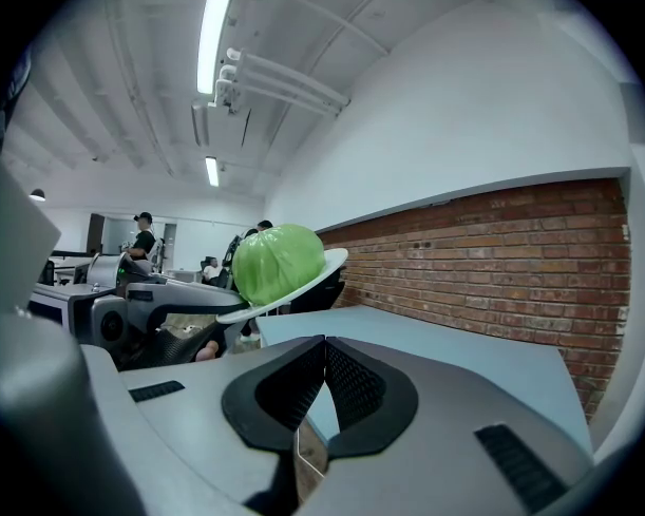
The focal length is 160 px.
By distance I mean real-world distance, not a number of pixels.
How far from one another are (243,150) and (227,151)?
11.77 inches

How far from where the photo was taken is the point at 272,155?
2658mm

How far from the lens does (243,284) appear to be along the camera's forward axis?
13.1 centimetres

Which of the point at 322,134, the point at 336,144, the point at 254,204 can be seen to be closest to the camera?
the point at 336,144

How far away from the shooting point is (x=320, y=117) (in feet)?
5.888

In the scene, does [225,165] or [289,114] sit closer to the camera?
[289,114]

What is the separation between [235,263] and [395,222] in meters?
1.052

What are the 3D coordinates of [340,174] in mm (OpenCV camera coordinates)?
(160, -757, 1340)

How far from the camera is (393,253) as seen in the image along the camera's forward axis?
0.994 metres

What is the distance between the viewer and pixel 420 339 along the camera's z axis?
56.8cm

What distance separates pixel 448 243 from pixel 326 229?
1100mm

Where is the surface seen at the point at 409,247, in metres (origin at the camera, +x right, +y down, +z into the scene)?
(0.526, -0.065, 0.895)

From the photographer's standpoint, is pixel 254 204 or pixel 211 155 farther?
pixel 254 204

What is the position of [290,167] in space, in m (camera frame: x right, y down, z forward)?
(-0.592, -1.683, 2.695)

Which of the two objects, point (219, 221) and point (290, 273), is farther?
point (219, 221)

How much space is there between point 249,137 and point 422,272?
3.056 m

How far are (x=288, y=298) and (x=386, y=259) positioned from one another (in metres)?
1.024

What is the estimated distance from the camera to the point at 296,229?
0.141m

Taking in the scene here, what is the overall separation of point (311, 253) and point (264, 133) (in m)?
2.943

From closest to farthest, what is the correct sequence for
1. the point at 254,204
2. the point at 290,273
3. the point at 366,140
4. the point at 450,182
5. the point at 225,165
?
the point at 290,273
the point at 450,182
the point at 366,140
the point at 225,165
the point at 254,204

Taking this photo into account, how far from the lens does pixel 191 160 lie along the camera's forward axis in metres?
2.662

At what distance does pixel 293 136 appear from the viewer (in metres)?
2.182

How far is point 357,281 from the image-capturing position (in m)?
1.271
